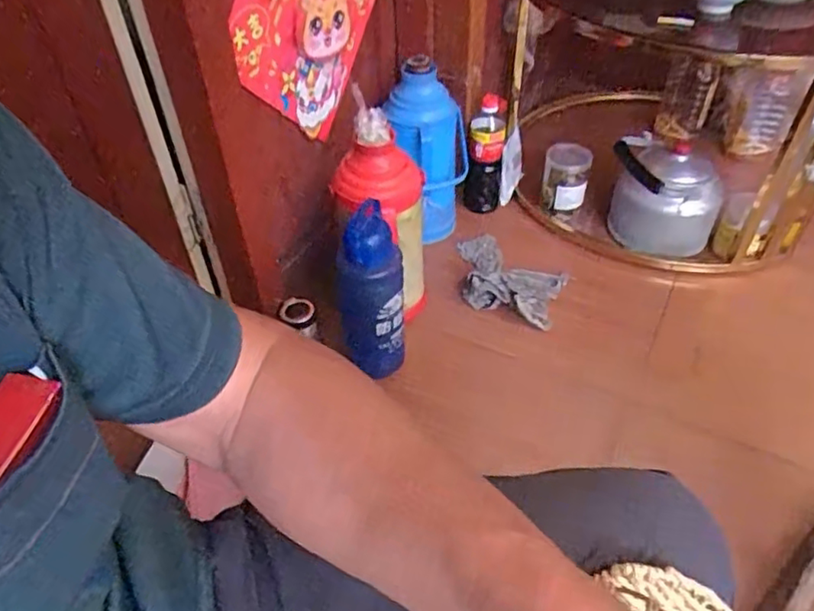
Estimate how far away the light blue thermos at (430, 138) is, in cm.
123.6
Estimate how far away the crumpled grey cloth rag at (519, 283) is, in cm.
124.2
